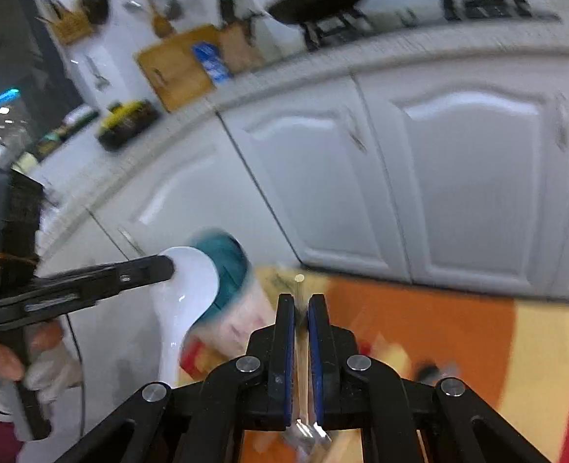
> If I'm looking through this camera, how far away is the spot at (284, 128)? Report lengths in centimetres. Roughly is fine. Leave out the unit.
74
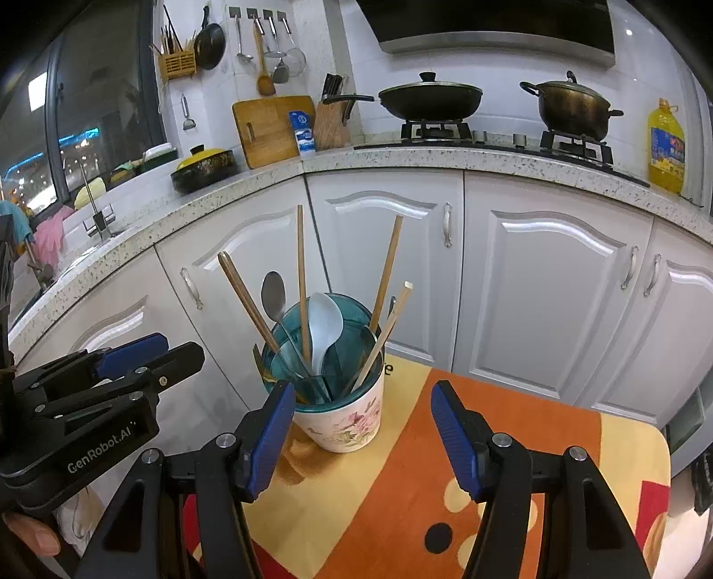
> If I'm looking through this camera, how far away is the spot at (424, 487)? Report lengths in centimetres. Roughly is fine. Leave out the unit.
24
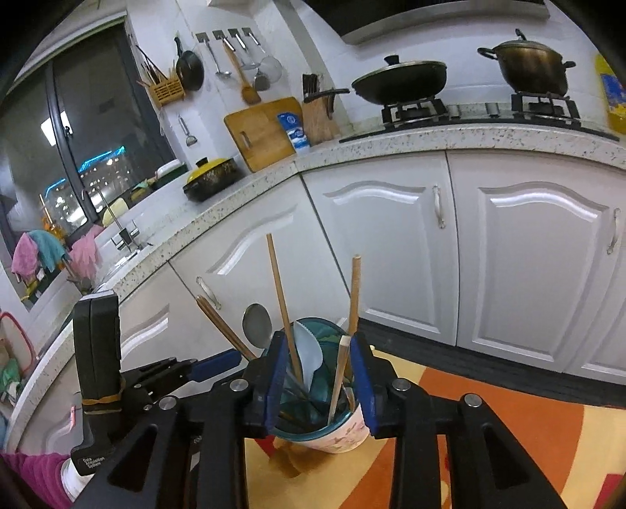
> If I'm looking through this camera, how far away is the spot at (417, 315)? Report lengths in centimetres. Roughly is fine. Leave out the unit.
79
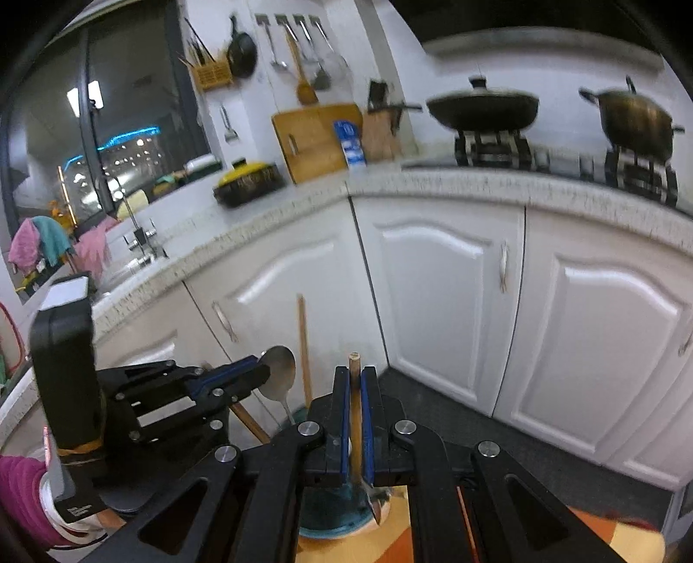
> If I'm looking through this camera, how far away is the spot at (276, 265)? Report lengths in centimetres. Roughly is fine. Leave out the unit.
59
